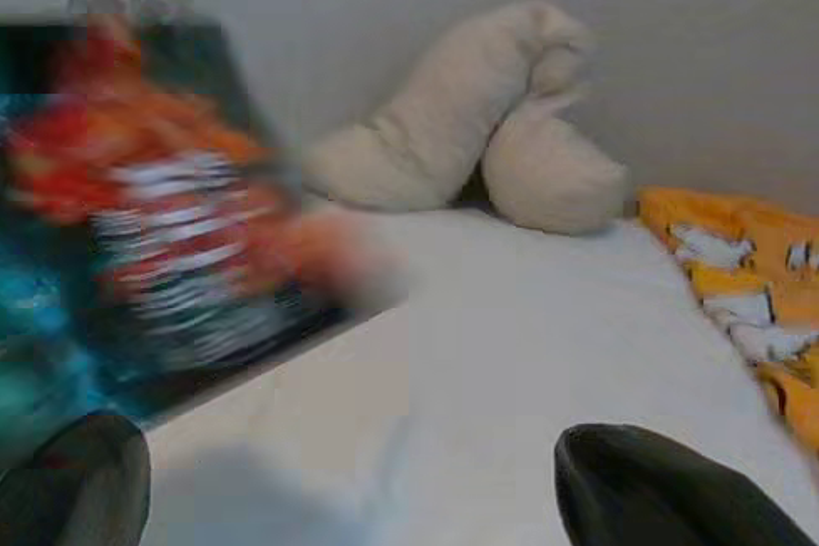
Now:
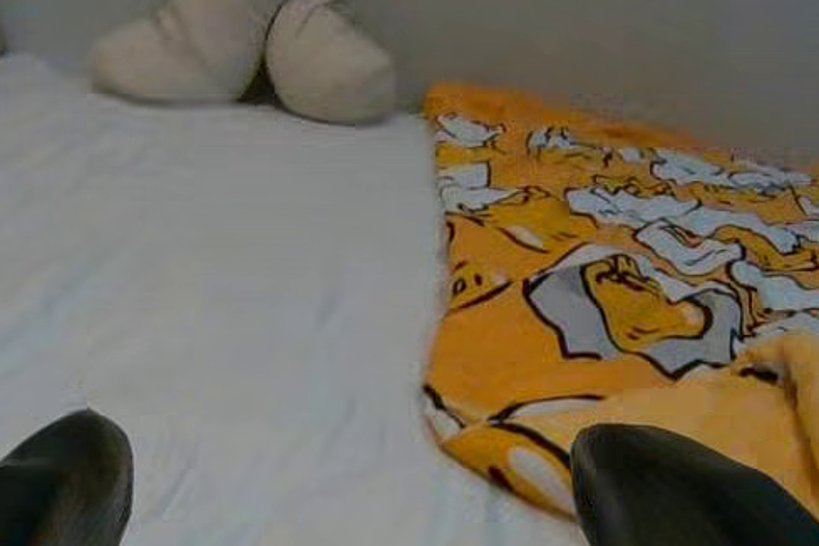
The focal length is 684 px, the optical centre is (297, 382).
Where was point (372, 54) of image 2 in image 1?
[605, 165]
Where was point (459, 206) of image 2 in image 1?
[769, 356]
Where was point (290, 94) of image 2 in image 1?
[510, 202]
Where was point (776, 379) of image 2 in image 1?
out of view
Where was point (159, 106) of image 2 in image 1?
[377, 213]
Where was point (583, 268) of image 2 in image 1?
out of view
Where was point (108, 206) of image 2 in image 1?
[386, 345]
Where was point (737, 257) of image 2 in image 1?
out of view
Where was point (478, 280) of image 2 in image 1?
out of view
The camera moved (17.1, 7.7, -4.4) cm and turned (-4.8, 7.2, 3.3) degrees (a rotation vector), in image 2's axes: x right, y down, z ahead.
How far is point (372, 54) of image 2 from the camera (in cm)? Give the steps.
In image 1: (605, 165)
Lens distortion: small
With the camera's turn undone = (605, 165) rotated by (4.8, -7.2, -3.3) degrees = (500, 97)
Parallax in x = 500 - 372 = 128 px
Pixels from centre = 500 - 297 = 203 px
Depth = (focal length * move right - pixels from centre * move ahead) / parallax = (684 * 17.1 - 203 * (-4.4)) / 128 = (11696.4 - (-893.2)) / 128 = 12589.6 / 128 = 98.4 cm
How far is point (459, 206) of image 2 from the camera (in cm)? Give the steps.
In image 1: (769, 356)
Lens distortion: small
With the camera's turn undone = (769, 356) rotated by (4.8, -7.2, -3.3) degrees = (651, 279)
Parallax in x = 651 - 459 = 192 px
Pixels from centre = 651 - 297 = 354 px
Depth = (focal length * move right - pixels from centre * move ahead) / parallax = (684 * 17.1 - 354 * (-4.4)) / 192 = (11696.4 - (-1557.6)) / 192 = 13254 / 192 = 69.0 cm
